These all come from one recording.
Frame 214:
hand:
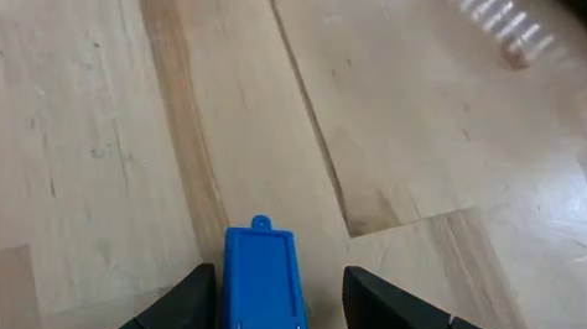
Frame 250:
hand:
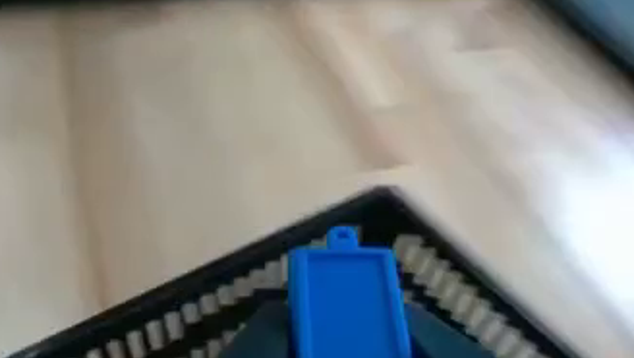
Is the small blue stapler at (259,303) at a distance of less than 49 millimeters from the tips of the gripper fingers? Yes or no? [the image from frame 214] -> Yes.
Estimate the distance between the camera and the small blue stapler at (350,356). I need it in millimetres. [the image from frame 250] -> 89
